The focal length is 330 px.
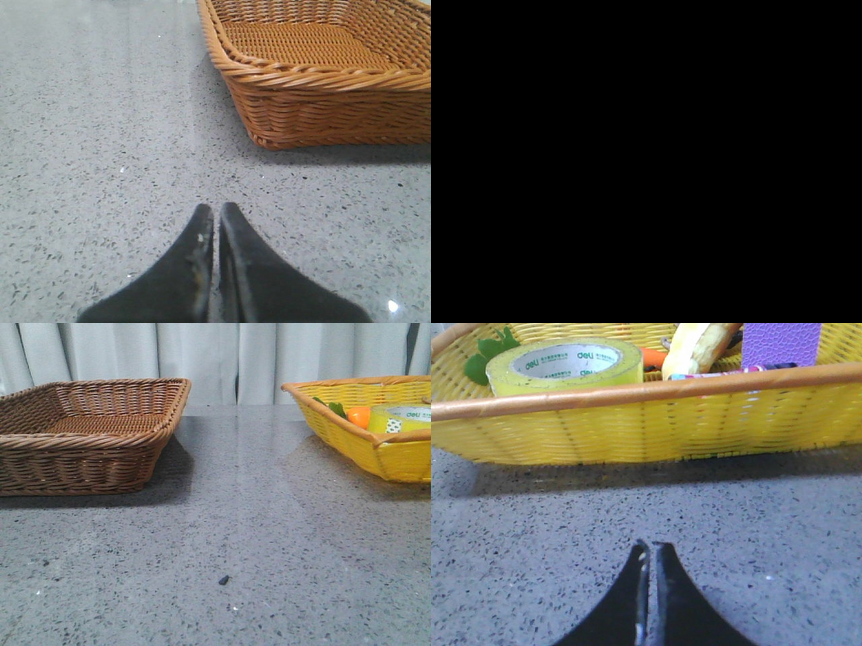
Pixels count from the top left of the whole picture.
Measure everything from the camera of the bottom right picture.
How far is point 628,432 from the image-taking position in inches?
7.52

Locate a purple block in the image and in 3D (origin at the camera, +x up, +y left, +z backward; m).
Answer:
(781, 343), at (0.111, -0.110, -0.276)

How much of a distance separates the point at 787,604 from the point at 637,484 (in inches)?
4.36

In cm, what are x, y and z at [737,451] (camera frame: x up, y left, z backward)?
(1.7, -5.8, -21.9)

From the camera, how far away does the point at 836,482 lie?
0.688 ft

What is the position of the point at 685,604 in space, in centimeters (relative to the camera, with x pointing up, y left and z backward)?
(-3.0, -0.9, -7.7)

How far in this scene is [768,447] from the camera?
0.712 ft

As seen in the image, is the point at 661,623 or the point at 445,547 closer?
the point at 661,623

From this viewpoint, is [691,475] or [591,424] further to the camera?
[691,475]

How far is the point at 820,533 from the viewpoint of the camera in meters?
0.178

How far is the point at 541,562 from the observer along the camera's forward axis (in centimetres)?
16.9

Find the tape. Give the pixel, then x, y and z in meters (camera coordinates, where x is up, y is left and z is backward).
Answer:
[566,364], at (0.096, 0.071, -0.284)

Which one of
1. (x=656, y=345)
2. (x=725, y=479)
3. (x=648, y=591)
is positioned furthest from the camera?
(x=656, y=345)

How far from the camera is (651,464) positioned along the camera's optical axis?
0.763ft

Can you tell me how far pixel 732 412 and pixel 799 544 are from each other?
0.255 ft

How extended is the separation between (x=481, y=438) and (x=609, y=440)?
0.071 meters

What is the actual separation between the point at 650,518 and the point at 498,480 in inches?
4.36

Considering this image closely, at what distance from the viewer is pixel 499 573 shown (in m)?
0.166

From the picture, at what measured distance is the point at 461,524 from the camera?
0.631 feet
